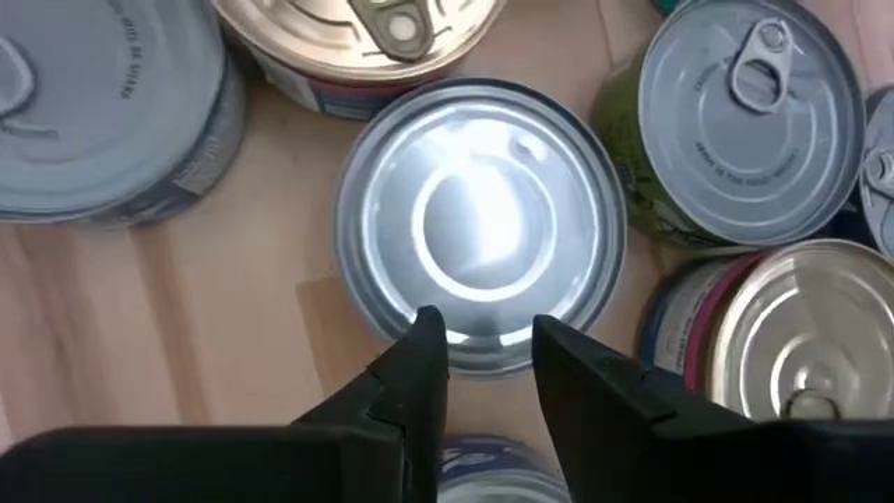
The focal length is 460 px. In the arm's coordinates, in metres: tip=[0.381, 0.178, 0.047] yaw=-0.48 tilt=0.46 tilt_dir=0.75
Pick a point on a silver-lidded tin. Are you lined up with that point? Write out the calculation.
Silver-lidded tin: pixel (481, 222)
Spot straight below the gripper: (481, 327)
Offset right in the picture ~ 0.000 m
Offset up in the picture ~ 0.028 m
Picture right, in the arm's axes = (cos(yaw), sin(yaw)) = (cos(-0.48), sin(-0.48)) = (0.887, -0.462)
Picture up, in the arm's axes = (-sin(yaw), cos(yaw)) = (0.462, 0.887)
Move = offset right * picture right + offset up * picture up = 0.000 * (0.887, -0.462) + 0.028 * (0.462, 0.887) = (0.013, 0.025) m
New position = tip + move = (0.381, 0.178) + (0.013, 0.025) = (0.394, 0.203) m
Length of the move = sqrt(0.013**2 + 0.025**2) = 0.028 m
Lined up (within 0.02 m)? 0.028 >= 0.02, so no
